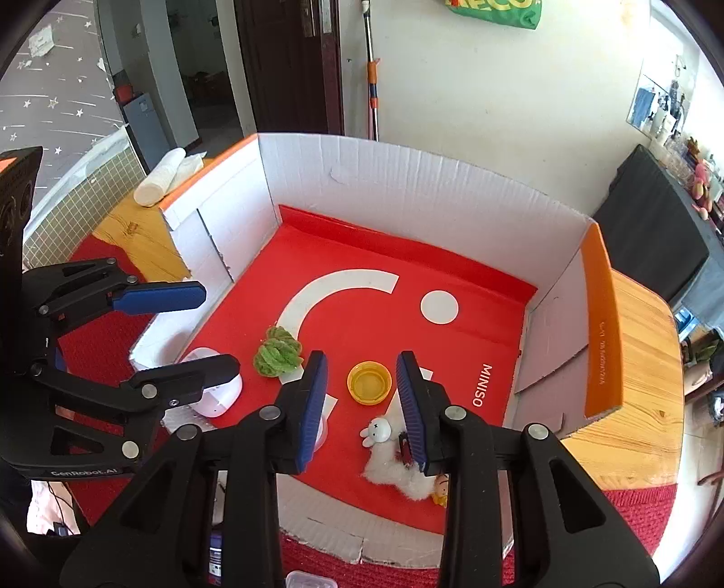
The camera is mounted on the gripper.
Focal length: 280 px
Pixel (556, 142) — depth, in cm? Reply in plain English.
The range from the camera to pixel (556, 142) is 82.6 centimeters.
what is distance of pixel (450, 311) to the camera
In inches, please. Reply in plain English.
From the viewpoint of this photo, pixel (450, 311) is 8.8 inches away.
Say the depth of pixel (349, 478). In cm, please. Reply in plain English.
The z-distance from the camera to pixel (349, 478) is 15.1 centimeters.
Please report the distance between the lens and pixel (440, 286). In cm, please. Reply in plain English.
The camera is separated from pixel (440, 286) by 23.7 centimeters.
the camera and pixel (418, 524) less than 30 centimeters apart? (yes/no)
Yes.
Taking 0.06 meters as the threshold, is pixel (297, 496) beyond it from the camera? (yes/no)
Yes.
